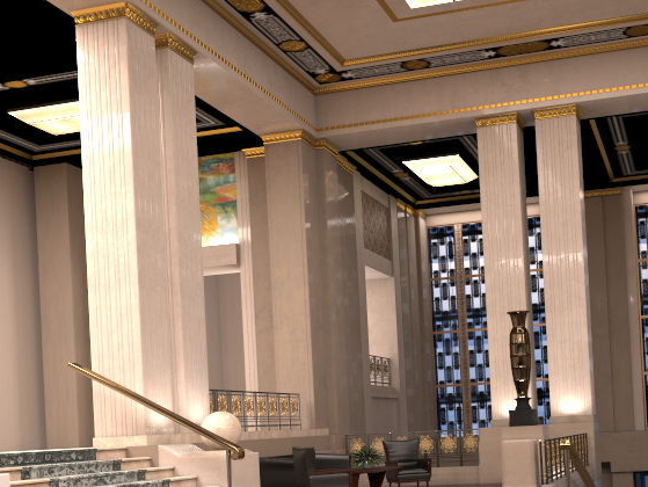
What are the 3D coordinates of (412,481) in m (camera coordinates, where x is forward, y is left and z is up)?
(16.18, -1.41, -3.83)

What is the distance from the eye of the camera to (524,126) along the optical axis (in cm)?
1884

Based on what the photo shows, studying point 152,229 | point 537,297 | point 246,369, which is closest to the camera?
point 152,229

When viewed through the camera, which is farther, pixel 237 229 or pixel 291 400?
pixel 237 229

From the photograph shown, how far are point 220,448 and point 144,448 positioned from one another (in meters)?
0.92

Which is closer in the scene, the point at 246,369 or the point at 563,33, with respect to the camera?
the point at 563,33

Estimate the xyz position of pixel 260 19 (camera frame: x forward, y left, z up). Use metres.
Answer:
(16.13, 0.92, 3.29)

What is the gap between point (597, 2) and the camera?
1603 cm

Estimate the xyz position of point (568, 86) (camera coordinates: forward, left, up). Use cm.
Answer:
(1761, -413, 262)

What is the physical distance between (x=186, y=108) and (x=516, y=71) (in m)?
6.31

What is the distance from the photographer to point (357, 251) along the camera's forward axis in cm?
2099

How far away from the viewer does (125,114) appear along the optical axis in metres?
13.1

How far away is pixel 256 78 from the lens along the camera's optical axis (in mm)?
16717

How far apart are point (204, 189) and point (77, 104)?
3.45 m

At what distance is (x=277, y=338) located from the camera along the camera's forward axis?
59.6 ft

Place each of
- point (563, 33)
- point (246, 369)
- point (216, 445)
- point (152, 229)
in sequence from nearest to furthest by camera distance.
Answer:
point (216, 445) < point (152, 229) < point (563, 33) < point (246, 369)

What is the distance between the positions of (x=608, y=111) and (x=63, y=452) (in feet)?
37.4

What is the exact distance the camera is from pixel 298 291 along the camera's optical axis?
59.6 ft

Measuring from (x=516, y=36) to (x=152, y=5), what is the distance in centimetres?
630

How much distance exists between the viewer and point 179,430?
13372 mm

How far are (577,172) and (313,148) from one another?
4807mm

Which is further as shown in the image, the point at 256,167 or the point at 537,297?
the point at 537,297

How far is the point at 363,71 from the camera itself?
18.4m
